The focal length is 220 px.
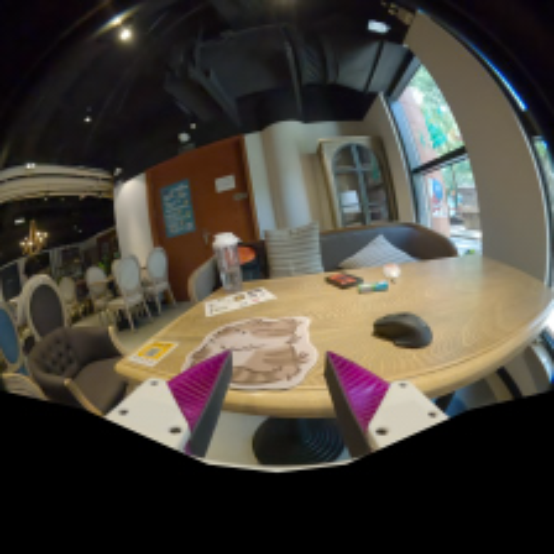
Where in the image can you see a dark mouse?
(401, 327)

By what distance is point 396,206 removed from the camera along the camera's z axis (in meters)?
2.353

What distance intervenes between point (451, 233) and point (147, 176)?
4.389 metres

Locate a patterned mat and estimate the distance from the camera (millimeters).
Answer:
[268,352], 370 millimeters

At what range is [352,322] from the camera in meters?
0.423

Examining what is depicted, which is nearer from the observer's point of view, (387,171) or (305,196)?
(387,171)

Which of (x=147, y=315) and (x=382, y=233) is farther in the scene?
(x=147, y=315)

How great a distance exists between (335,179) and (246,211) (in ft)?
4.577

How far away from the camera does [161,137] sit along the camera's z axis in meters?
2.379

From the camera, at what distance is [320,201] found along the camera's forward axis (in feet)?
9.274

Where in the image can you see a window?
(441, 124)

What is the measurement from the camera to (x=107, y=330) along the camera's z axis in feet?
2.864

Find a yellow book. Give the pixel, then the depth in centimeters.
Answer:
[149,354], 40.5 centimeters

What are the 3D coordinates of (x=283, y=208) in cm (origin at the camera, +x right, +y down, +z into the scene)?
(7.8, -91.3, 285.0)

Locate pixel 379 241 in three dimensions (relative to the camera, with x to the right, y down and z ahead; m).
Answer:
(0.797, -0.274, 1.545)

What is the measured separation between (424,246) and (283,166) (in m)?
2.072

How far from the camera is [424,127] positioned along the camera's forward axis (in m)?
1.321

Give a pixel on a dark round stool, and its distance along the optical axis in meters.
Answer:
(298, 441), 0.792 meters

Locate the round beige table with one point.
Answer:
(471, 310)

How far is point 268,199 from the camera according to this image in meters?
2.967

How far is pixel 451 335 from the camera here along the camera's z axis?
0.274 metres

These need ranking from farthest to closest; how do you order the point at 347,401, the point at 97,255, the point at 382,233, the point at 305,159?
the point at 97,255, the point at 305,159, the point at 382,233, the point at 347,401

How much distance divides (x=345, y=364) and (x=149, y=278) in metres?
3.521
